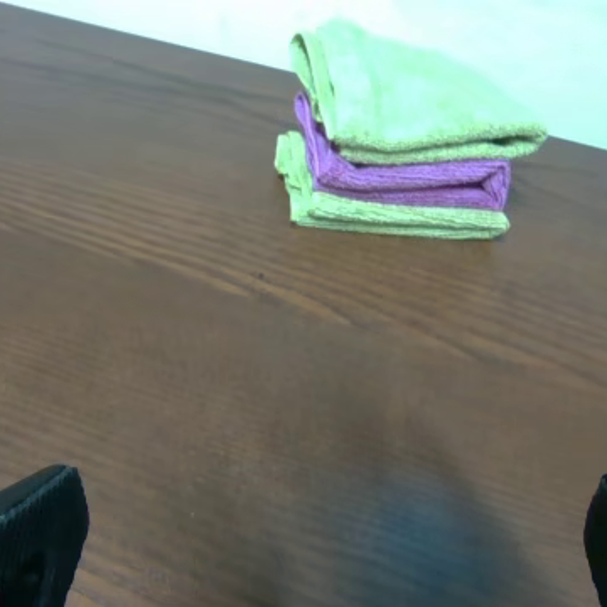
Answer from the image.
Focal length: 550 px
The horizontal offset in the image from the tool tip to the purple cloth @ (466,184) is 9.2 centimeters to the right.
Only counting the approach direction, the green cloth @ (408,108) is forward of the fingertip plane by 30.1 centimeters.
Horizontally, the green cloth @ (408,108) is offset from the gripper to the right.
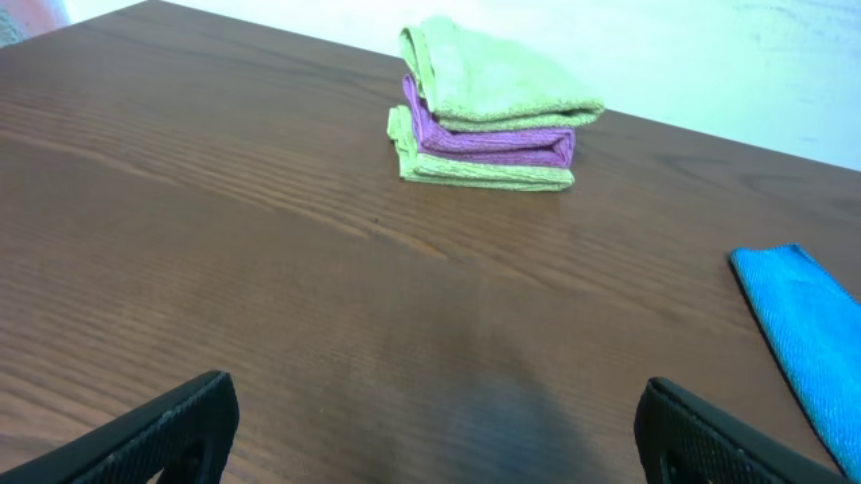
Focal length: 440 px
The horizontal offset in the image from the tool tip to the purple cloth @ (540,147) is 9.2 centimeters to the right.
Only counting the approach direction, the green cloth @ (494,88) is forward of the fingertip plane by 30.0 centimeters.
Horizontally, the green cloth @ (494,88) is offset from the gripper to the right.
